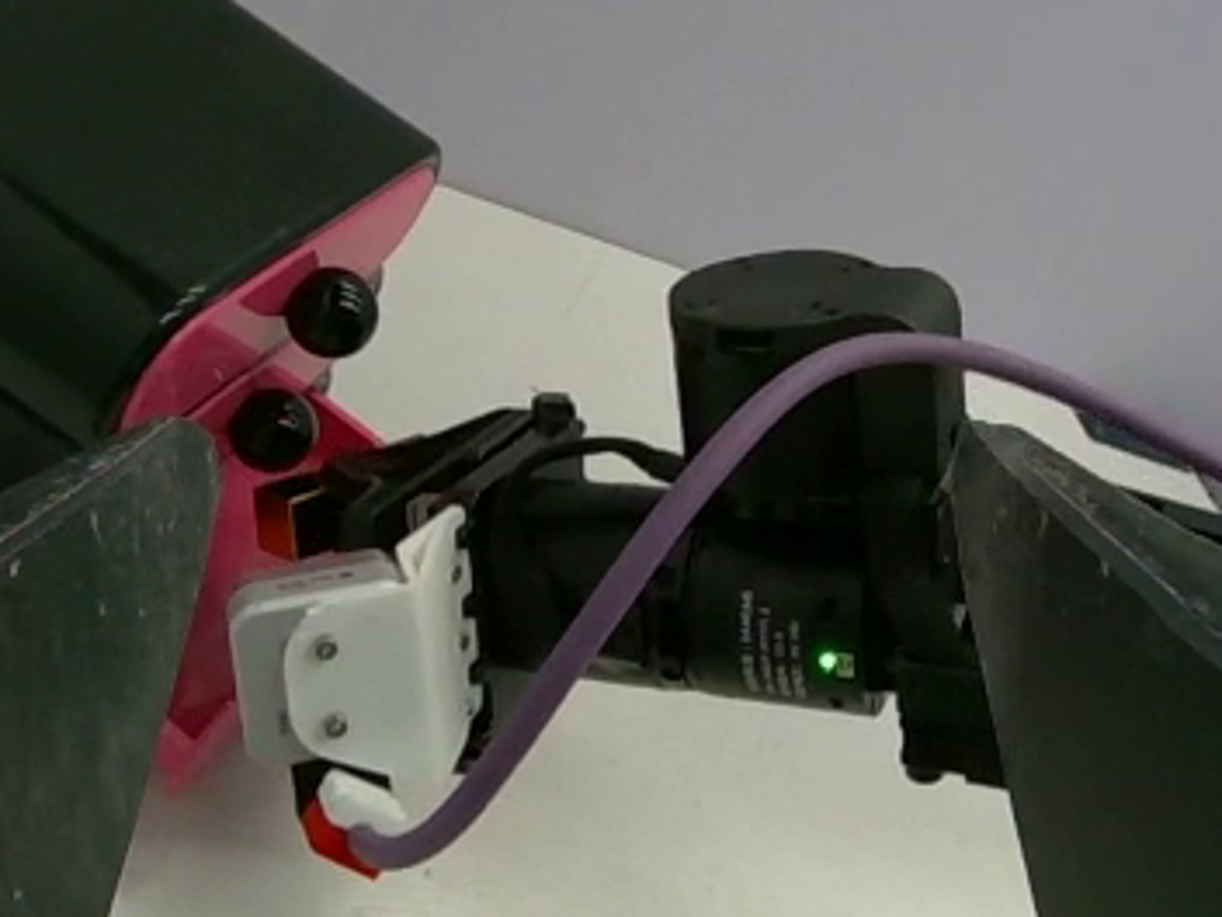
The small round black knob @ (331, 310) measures 2.9 centimetres across.
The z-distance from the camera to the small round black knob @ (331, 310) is 44.0 centimetres.
